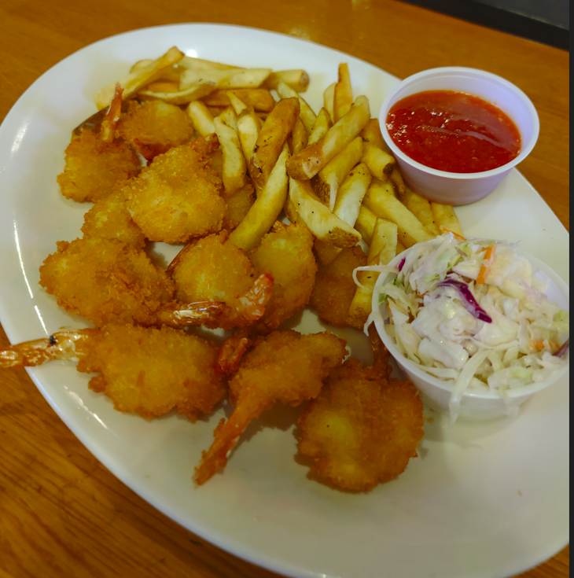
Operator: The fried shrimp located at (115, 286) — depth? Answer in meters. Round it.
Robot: 0.22 m
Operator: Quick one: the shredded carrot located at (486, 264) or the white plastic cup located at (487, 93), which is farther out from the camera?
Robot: The white plastic cup
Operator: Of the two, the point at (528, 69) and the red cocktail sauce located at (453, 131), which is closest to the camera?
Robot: The red cocktail sauce located at (453, 131)
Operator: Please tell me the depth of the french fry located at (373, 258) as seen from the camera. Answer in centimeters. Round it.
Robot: 24 cm
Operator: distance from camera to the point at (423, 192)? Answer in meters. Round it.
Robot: 0.27 m
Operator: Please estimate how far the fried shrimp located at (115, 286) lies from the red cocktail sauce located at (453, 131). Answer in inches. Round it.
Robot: 7 in
